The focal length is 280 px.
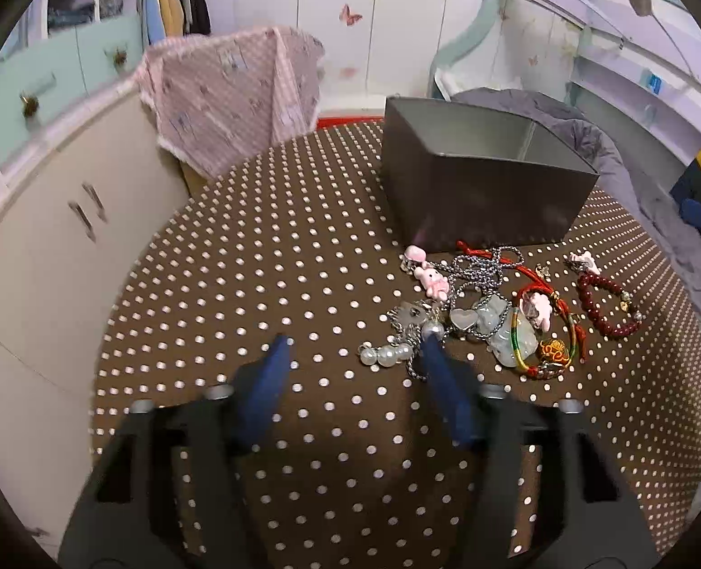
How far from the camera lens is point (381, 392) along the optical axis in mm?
116

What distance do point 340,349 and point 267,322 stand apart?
3.9cm

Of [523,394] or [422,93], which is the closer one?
[523,394]

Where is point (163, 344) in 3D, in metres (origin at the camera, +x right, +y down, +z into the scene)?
(-0.100, 0.034, 0.124)

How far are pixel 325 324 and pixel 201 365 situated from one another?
66mm

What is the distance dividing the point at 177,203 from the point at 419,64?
1456 millimetres

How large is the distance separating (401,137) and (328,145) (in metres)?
0.12

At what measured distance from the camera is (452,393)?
7.7cm

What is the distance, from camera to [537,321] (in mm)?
130

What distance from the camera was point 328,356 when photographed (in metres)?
0.13

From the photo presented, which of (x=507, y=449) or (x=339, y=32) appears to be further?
(x=339, y=32)

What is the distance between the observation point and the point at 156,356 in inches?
4.65

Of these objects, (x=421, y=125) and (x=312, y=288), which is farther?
(x=421, y=125)

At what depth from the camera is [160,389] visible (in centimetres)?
10.8

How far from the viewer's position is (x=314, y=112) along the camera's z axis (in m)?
1.11

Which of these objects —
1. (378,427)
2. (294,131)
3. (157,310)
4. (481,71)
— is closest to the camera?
(378,427)

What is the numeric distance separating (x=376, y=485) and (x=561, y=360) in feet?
0.36

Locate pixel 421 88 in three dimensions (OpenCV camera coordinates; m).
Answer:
(0.419, -1.159, 1.328)

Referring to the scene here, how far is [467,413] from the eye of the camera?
6.9cm

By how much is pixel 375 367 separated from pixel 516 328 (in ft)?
0.24

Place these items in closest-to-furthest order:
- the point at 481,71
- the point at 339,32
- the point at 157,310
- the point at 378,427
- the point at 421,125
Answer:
the point at 378,427 → the point at 157,310 → the point at 421,125 → the point at 339,32 → the point at 481,71

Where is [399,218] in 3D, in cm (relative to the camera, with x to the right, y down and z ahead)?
(3.2, -4.4, 18.0)

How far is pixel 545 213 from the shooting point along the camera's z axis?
0.491 feet
